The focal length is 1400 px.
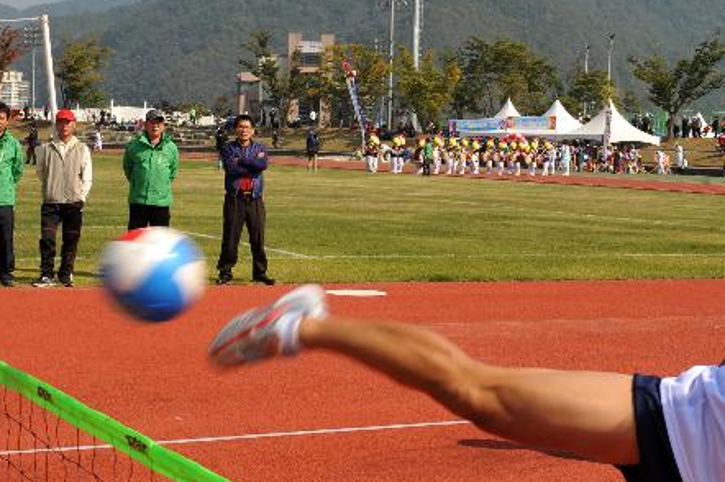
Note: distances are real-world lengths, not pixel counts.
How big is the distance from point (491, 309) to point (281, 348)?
14.0 metres

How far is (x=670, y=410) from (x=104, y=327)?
1187 cm

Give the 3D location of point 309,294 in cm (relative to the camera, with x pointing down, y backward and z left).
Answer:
(14, -362, 14)

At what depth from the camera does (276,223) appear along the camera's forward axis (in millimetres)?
30697

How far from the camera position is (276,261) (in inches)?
890

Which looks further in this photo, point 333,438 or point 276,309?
point 333,438

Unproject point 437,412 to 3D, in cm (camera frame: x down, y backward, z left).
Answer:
(133, -1084, -58)

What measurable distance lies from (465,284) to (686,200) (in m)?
28.0

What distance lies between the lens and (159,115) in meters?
17.8

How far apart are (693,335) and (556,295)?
12.5 feet

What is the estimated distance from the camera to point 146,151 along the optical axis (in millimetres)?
18084

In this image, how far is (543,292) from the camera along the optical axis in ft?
63.7

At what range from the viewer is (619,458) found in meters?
3.56

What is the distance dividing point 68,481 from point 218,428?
1.76m

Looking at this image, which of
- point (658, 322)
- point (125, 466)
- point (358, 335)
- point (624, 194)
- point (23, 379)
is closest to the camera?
point (358, 335)

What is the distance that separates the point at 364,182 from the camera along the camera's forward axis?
175ft

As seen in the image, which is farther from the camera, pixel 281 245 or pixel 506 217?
pixel 506 217

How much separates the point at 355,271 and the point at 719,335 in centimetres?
710

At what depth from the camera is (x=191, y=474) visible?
176 inches

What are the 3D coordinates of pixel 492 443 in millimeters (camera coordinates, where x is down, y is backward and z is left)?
(1433, -9886, -923)

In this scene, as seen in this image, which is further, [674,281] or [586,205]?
[586,205]

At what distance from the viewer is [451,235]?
2881 cm

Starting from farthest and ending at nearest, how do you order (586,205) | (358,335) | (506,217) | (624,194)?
(624,194) → (586,205) → (506,217) → (358,335)
